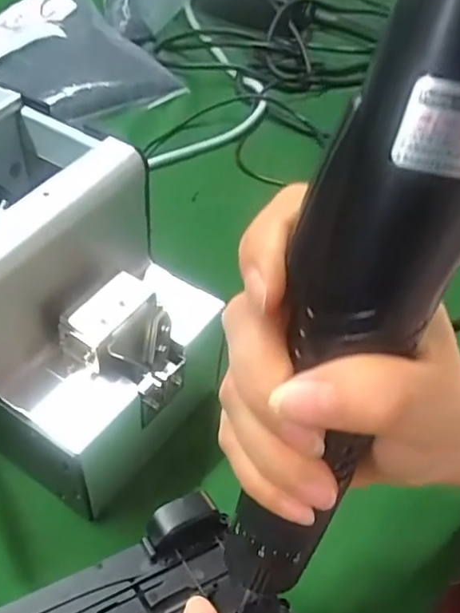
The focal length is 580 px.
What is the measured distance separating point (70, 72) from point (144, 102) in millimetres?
74

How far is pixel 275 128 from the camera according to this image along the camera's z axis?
23.54 inches

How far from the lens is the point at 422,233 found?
0.522 ft

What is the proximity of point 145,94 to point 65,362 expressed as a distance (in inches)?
15.12

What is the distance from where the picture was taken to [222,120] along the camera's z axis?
0.604 metres

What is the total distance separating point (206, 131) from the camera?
1.951 ft

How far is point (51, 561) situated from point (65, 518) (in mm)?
26

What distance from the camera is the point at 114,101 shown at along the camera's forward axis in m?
0.597

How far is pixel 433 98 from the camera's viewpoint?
0.453 ft

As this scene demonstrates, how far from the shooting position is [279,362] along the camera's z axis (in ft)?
0.562

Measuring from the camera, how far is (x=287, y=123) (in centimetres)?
60.4

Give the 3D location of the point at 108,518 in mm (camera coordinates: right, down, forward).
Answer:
(-70, 121, 308)

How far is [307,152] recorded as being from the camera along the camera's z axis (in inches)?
22.90

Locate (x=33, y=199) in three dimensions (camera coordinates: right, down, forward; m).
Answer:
(-0.090, -0.046, 0.270)

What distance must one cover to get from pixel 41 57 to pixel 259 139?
0.223 meters

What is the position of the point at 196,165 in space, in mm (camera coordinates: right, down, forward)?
(-34, -116, 554)
